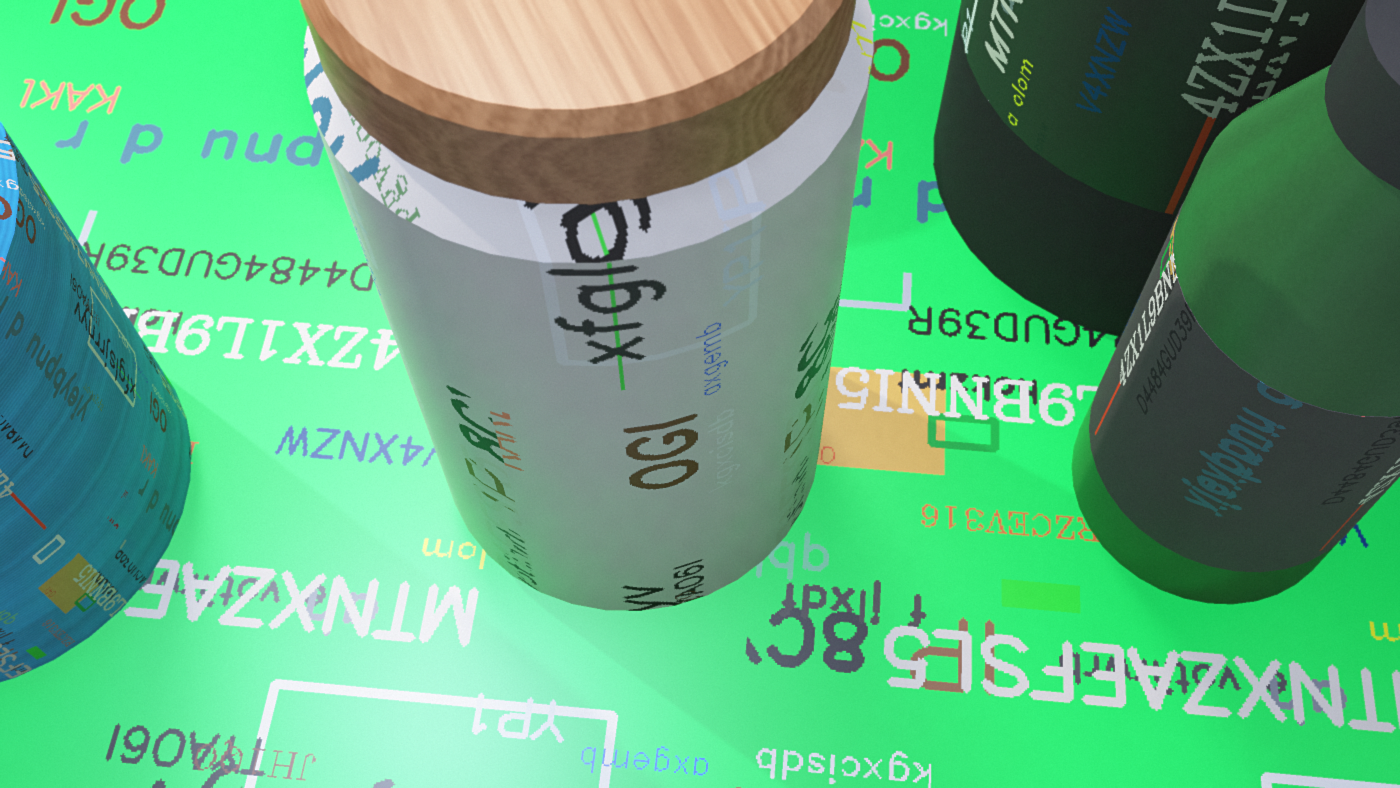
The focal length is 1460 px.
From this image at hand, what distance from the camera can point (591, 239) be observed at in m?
0.160

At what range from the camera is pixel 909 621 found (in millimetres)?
257

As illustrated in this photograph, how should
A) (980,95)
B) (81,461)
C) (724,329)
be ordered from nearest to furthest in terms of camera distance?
(724,329) < (81,461) < (980,95)

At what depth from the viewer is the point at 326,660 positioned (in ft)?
0.835

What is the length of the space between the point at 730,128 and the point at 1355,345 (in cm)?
9.1

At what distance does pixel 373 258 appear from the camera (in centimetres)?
18.5

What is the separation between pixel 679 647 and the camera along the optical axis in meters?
0.255

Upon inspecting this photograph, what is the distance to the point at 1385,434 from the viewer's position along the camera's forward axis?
0.202m

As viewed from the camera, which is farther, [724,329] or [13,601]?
[13,601]

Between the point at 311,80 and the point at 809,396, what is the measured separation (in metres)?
0.087

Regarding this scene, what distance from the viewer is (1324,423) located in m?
0.201

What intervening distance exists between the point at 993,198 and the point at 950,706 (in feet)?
0.315

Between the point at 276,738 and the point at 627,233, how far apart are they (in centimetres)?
13.3

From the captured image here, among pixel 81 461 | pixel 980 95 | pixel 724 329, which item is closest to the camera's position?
pixel 724 329

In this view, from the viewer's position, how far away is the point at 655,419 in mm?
193

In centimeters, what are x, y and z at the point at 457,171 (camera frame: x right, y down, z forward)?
(-2.6, -2.4, 15.5)

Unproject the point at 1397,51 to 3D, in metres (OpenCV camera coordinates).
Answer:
(0.080, -0.039, 0.167)

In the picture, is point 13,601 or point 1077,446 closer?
point 13,601

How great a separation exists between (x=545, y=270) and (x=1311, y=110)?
0.329ft

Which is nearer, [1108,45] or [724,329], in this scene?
[724,329]

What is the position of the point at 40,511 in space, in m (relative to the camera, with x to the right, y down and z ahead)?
(-0.100, 0.018, 0.221)

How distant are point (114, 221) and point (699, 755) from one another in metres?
0.165

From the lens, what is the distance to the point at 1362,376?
190 millimetres
